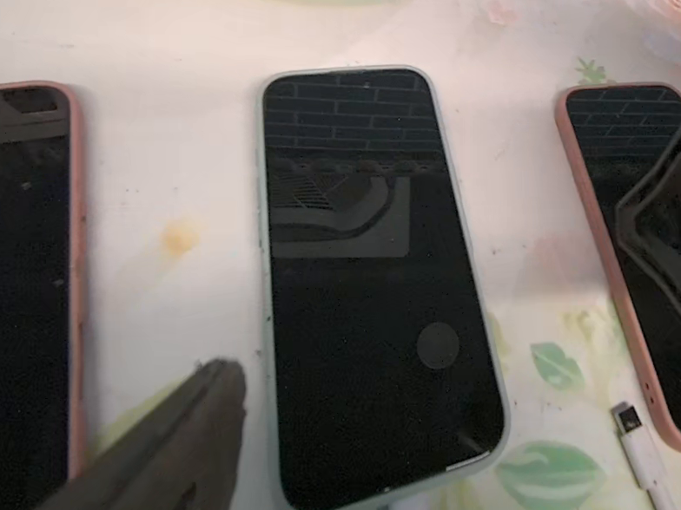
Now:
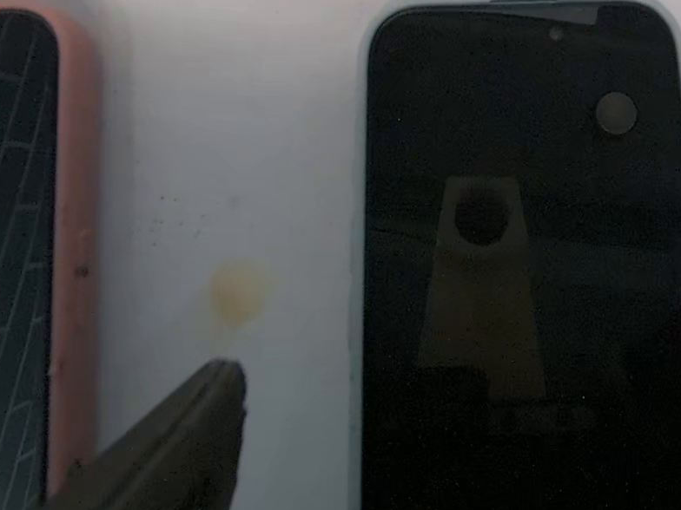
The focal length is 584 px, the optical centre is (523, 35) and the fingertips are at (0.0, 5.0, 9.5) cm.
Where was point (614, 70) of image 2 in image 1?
[399, 100]
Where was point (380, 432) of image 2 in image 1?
[279, 282]
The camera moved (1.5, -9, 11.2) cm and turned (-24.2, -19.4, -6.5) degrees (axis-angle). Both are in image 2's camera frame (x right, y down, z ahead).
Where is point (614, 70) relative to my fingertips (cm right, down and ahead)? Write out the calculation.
Same point in image 1: (399, 100)
Lens distortion: small
Corrected for the turn = (399, 100) rotated by (24.2, 19.4, 6.5) degrees = (608, -158)
Disparity in y = -158 - 70 = -228 px
Pixels from centre = -158 - 35 = -193 px
Depth = (focal length * move down - pixels from centre * move ahead) / disparity = (584 * (-9) - (-193) * 11.2) / (-228) = (-5256 - (-2161.6)) / (-228) = -3094.4 / (-228) = 13.6 cm
Right of the camera = (x - centre x) * depth / focal length = (614 - 523) * 13.6 / 584 = 2.1 cm
Down from the camera = (y - centre y) * depth / focal length = (70 - 35) * 13.6 / 584 = 0.8 cm
From the fingertips = (right, down, depth) - fingertips = (2.1, 0.8, 13.6) - (0.0, 5.0, 9.5) = (2.1, -4.2, 4.1) cm
Would the fingertips close on that exact spot? no
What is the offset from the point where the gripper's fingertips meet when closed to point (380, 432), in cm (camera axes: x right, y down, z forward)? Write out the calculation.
Same point in image 1: (279, 282)
Lens distortion: small
Corrected for the turn = (279, 282) rotated by (24.2, 19.4, 6.5) degrees = (491, -2)
Disparity in y = -2 - 432 = -434 px
Pixels from centre = -2 - 35 = -37 px
Depth = (focal length * move down - pixels from centre * move ahead) / disparity = (584 * (-9) - (-37) * 11.2) / (-434) = (-5256 - (-414.4)) / (-434) = -4841.6 / (-434) = 11.2 cm
Right of the camera: about -2.7 cm
Down from the camera: about 7.1 cm
From the fingertips = (right, down, depth) - fingertips = (-2.7, 7.1, 11.2) - (0.0, 5.0, 9.5) = (-2.7, 2.1, 1.7) cm
Would the fingertips close on that exact spot? no
